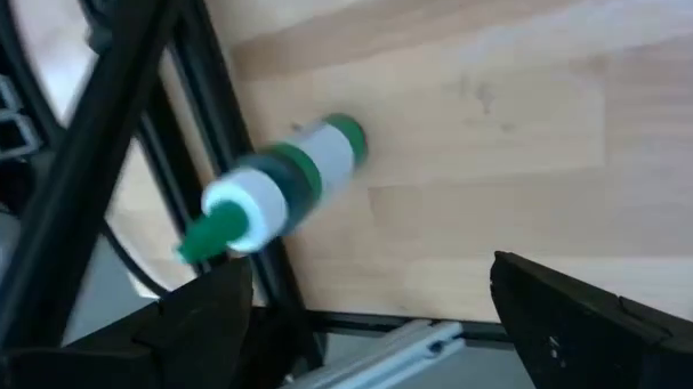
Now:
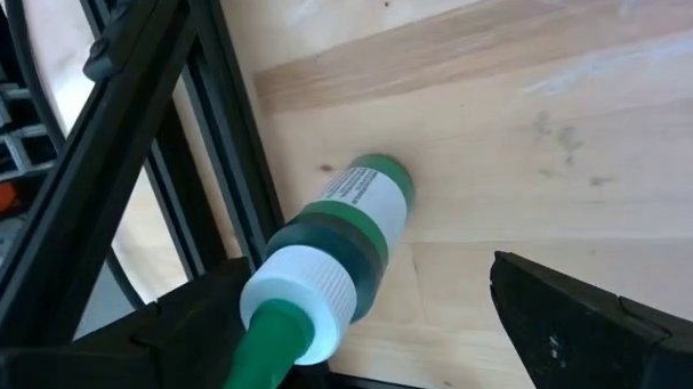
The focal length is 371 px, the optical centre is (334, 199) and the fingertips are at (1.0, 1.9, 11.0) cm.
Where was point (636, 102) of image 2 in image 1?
[534, 61]
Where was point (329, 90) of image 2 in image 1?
[296, 59]
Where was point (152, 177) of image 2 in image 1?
[143, 144]
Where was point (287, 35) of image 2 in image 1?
[259, 12]
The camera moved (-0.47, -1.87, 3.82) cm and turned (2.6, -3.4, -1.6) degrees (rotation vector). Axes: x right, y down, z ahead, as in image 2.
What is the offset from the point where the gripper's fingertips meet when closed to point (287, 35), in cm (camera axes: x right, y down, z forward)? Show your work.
Match in image 1: (259, 12)
Lens distortion: small
Without the rotation = (259, 12) rotated by (-2.6, 3.4, 1.6) degrees = (288, 33)
Disparity in y = 33 - 35 = -2 px, too small to triangulate
Depth by eye ≈ 17.9 cm
Right of the camera = (x - centre x) × depth / focal length = (287 - 334) × 17.9 / 371 = -2.3 cm
Down from the camera = (y - centre y) × depth / focal length = (35 - 199) × 17.9 / 371 = -7.9 cm
From the fingertips = (right, down, depth) - fingertips = (-2.3, -7.9, 17.9) - (1.0, 1.9, 11.0) = (-3.3, -9.8, 6.9) cm
Would closing now pinch that exact spot? no
